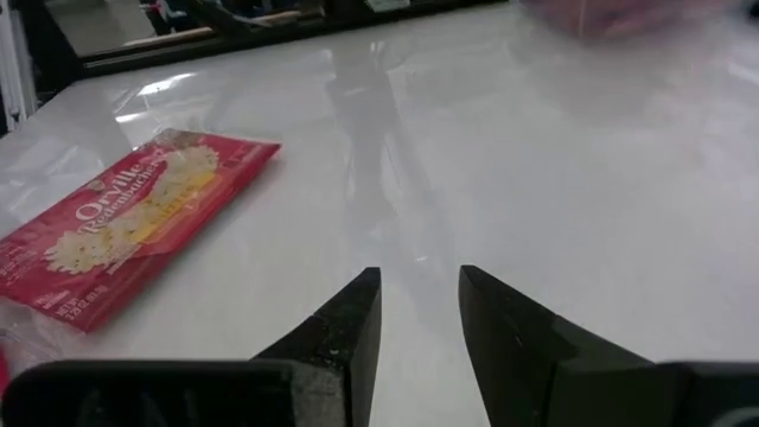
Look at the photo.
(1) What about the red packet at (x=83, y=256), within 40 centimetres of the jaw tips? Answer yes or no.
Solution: Yes
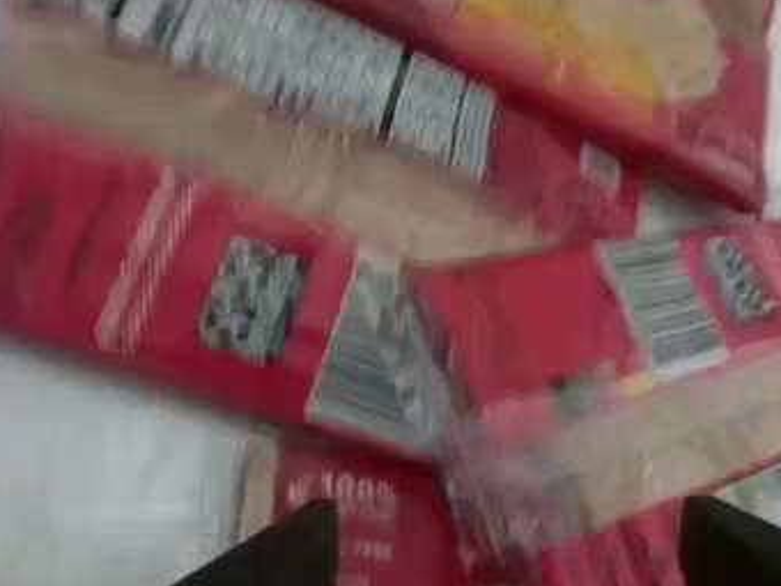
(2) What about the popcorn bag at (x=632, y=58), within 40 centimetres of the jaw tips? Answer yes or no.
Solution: Yes
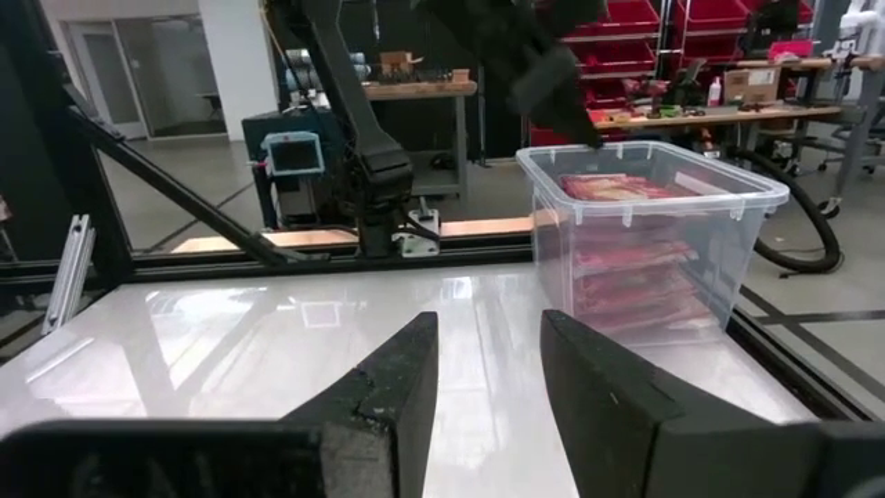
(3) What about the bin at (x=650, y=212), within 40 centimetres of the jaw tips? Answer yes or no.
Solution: Yes
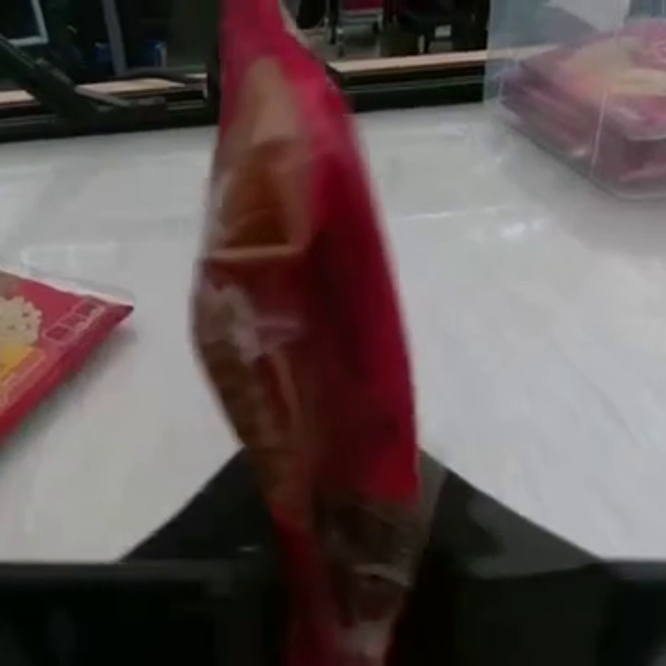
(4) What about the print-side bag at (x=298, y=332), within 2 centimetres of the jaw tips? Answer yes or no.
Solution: No
